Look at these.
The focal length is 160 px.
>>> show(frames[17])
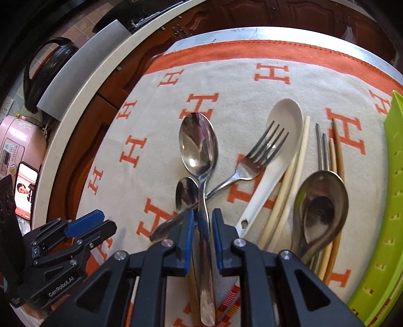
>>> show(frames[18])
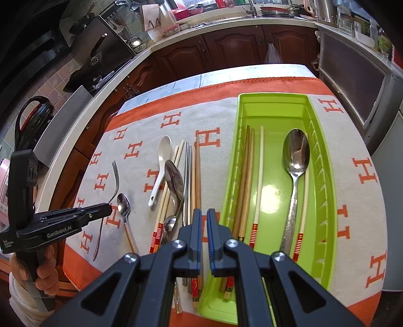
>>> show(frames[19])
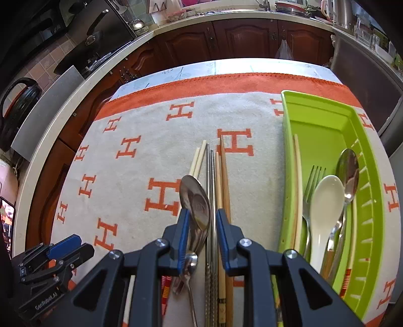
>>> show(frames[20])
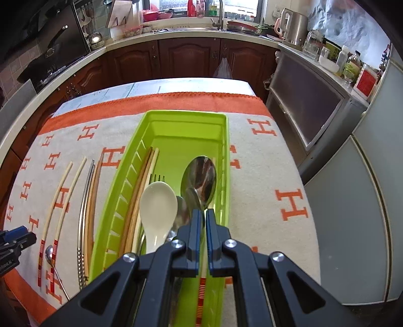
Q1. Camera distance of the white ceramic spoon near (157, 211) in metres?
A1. 0.154 meters

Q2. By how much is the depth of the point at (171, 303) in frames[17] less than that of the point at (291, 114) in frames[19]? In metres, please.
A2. 0.060 meters

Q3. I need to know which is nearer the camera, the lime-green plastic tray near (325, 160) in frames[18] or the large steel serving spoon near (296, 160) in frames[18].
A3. The lime-green plastic tray

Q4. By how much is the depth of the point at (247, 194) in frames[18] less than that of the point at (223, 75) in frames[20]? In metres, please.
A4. 0.621 meters

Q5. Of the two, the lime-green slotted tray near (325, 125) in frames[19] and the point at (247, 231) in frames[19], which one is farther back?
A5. The lime-green slotted tray near (325, 125) in frames[19]

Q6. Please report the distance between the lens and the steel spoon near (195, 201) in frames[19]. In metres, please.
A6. 0.131 meters

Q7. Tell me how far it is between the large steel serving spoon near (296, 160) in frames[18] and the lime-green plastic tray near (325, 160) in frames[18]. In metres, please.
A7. 0.040 meters

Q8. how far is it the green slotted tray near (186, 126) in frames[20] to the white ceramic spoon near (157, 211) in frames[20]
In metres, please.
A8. 0.131 meters

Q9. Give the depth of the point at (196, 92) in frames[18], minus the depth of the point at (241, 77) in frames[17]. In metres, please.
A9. 0.183 meters

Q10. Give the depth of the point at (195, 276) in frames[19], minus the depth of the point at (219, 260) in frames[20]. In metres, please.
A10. 0.060 meters

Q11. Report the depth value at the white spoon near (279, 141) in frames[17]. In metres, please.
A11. 0.113 meters

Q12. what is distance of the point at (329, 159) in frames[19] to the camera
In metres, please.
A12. 0.145 meters

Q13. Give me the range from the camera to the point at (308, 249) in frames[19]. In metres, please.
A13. 0.108 meters

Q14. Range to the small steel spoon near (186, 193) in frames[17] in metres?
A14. 0.141 meters

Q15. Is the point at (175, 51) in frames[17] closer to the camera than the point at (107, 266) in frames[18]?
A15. No

